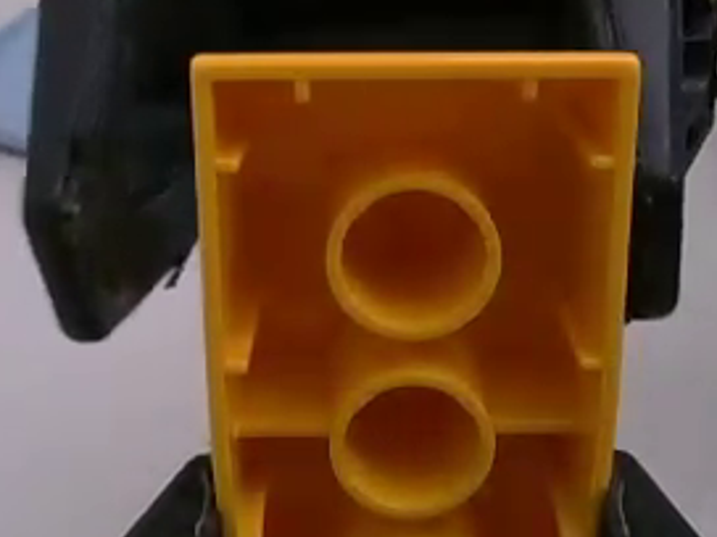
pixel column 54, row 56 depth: 9.2 centimetres
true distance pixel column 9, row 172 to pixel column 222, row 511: 49.5 centimetres
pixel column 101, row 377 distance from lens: 43.8 centimetres
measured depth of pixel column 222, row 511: 8.6 centimetres
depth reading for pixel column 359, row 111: 7.5 centimetres
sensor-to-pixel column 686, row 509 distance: 45.0 centimetres
